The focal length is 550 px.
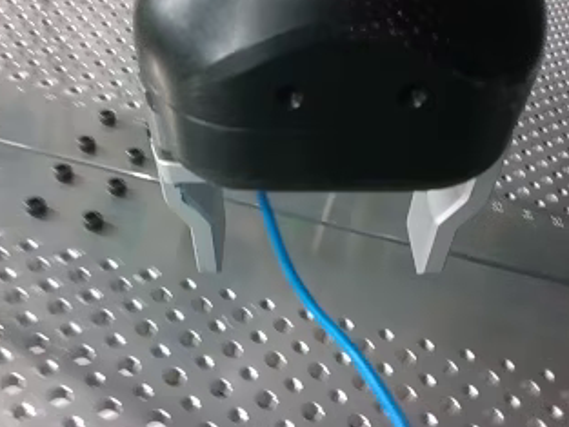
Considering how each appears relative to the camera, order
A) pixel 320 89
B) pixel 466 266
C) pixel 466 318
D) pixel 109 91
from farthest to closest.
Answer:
1. pixel 109 91
2. pixel 466 266
3. pixel 466 318
4. pixel 320 89

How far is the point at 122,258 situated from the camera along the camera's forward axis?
0.273m

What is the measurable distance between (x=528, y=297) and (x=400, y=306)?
0.077 m

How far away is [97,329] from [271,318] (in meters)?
0.079

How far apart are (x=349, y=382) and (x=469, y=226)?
0.481 feet

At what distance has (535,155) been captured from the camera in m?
0.417

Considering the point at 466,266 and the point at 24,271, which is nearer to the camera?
the point at 24,271

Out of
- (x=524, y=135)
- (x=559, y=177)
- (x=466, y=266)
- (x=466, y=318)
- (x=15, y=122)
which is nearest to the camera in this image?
(x=466, y=318)

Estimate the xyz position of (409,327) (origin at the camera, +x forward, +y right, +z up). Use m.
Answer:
(0.274, 0.062, -0.057)

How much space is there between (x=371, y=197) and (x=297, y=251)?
74 mm

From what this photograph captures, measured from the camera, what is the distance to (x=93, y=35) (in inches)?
17.14

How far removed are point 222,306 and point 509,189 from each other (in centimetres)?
22.5

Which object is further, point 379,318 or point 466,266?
point 466,266

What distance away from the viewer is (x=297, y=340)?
0.256 metres

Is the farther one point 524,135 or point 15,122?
point 524,135

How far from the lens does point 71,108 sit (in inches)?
14.08

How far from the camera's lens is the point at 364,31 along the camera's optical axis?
0.228ft

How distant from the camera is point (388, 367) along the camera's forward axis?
255 millimetres

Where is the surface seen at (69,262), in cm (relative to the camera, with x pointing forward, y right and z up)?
(26.5, -10.3, -2.4)

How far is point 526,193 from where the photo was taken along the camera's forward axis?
0.381m

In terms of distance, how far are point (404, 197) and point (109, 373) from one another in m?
0.208

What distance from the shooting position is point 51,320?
24.0cm

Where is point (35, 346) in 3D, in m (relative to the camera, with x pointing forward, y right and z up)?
(0.229, -0.104, -0.056)
